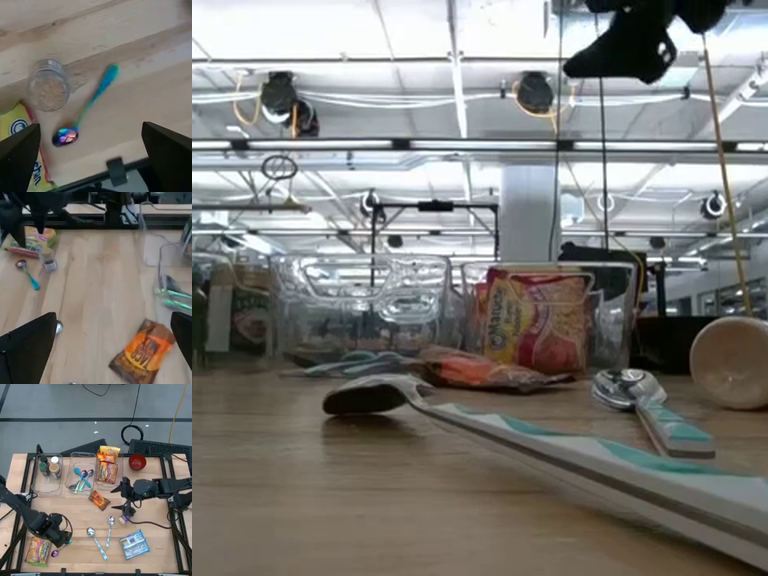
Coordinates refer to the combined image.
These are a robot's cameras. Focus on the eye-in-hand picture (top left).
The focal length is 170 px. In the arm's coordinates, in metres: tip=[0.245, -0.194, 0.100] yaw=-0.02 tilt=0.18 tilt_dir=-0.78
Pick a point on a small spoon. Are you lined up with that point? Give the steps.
Small spoon: at (102, 86)
Spot straight below the gripper: (71, 73)
Offset right in the picture ~ 0.039 m
Offset up in the picture ~ -0.018 m
Picture right, in the arm's axes = (cos(yaw), sin(yaw)) = (cos(-0.02), sin(-0.02)) = (1.000, -0.020)
Picture up, in the arm's axes = (-sin(yaw), cos(yaw)) = (0.020, 1.000)
Move = offset right * picture right + offset up * picture up = 0.039 * (1.000, -0.020) + (-0.018) * (0.020, 1.000) = (0.039, -0.019) m
Goal = tip + move = (0.245, -0.194) + (0.039, -0.019) = (0.284, -0.213) m
Length of the move = sqrt(0.039**2 + (-0.019)**2) = 0.043 m
Lined up (within 0.02 m)? 0.043 >= 0.02, so no
